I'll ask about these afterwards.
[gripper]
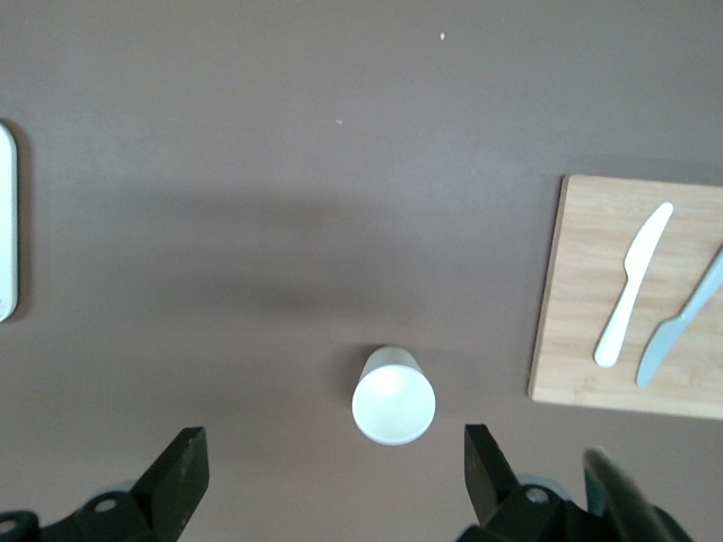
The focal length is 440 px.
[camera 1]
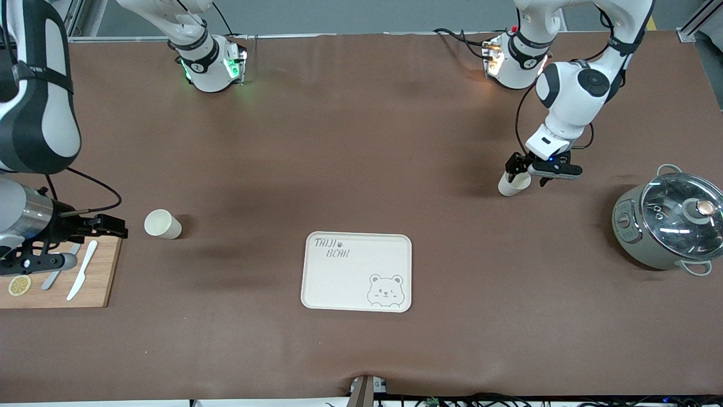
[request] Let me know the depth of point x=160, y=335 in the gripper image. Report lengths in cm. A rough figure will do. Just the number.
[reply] 48
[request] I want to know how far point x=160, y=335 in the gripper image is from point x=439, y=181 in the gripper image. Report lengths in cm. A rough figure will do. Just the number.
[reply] 34
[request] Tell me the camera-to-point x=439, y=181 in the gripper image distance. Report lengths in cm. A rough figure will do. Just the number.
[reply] 44
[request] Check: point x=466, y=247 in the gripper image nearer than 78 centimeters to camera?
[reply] Yes.
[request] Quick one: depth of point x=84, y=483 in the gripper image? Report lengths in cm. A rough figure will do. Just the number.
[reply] 51
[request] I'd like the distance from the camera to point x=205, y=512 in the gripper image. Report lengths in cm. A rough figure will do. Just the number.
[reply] 51
